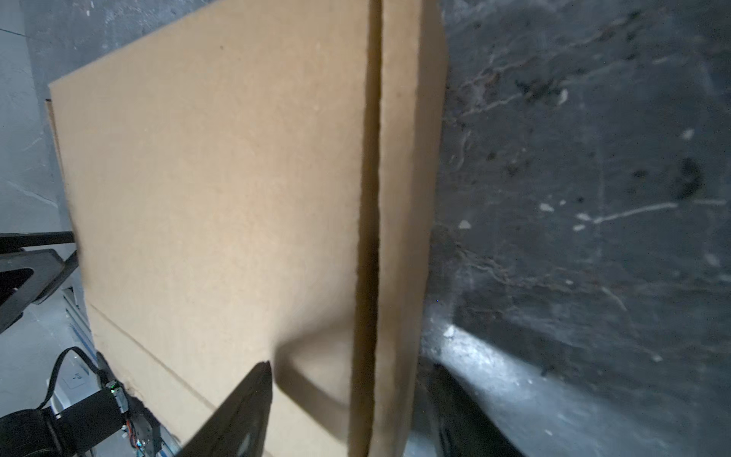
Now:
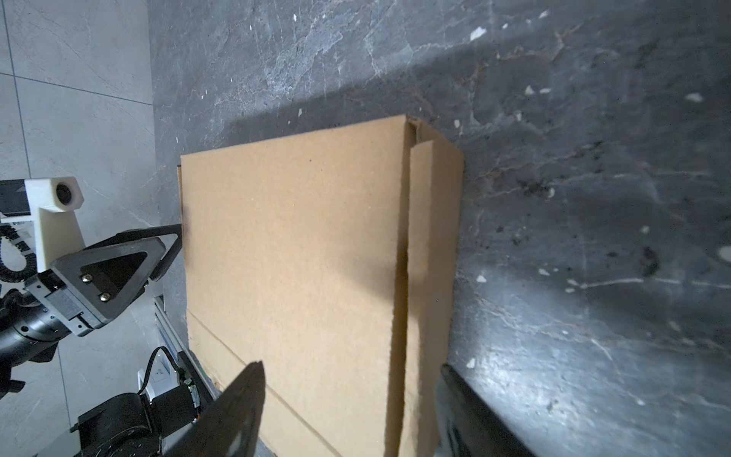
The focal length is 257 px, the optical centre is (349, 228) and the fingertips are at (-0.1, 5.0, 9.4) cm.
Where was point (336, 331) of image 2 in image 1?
[275, 308]
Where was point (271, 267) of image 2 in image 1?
[181, 228]
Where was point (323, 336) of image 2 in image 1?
[258, 316]
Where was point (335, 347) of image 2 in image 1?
[276, 330]
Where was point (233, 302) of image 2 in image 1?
[135, 284]
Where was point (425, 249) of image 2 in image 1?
[408, 166]
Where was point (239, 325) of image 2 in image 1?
[148, 312]
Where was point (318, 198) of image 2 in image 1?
[238, 108]
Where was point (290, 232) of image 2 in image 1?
[201, 171]
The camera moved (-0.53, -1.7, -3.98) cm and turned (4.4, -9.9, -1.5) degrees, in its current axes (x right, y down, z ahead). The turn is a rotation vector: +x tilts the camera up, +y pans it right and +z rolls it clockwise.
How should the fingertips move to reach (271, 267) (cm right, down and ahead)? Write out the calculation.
Match in image 1: (181, 228)
Lens distortion: small
With the camera's turn undone = (181, 228) rotated by (-4.4, 9.9, 1.5) degrees = (238, 243)
Parallax in x = 238 - 271 = -33 px
Pixels from centre = 238 - 349 = -111 px
Depth = (focal length * move right - pixels from centre * move ahead) / parallax = (257 * (-0.53) - (-111) * (-3.98)) / (-33) = (-136.21 - 441.78) / (-33) = -577.99 / (-33) = 17.5 cm
Right of the camera: about -5.3 cm
Down from the camera: about 2.5 cm
Offset = (right, down, depth) - fingertips = (-5.3, 2.5, 17.5) - (-0.1, 5.0, 9.4) = (-5.2, -2.5, 8.1) cm
Would the fingertips close on that exact spot? no
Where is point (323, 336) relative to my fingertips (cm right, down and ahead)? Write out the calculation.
Match in image 1: (258, 316)
Lens distortion: small
With the camera's turn undone = (258, 316) rotated by (-4.4, 9.9, 1.5) degrees = (301, 332)
Parallax in x = 301 - 323 = -22 px
Pixels from centre = 301 - 349 = -48 px
Depth = (focal length * move right - pixels from centre * move ahead) / parallax = (257 * (-0.53) - (-48) * (-3.98)) / (-22) = (-136.21 - 191.04) / (-22) = -327.25 / (-22) = 14.9 cm
Right of the camera: about -1.5 cm
Down from the camera: about 5.8 cm
Offset = (right, down, depth) - fingertips = (-1.5, 5.8, 14.9) - (-0.1, 5.0, 9.4) = (-1.4, 0.8, 5.5) cm
Would the fingertips close on that exact spot? no
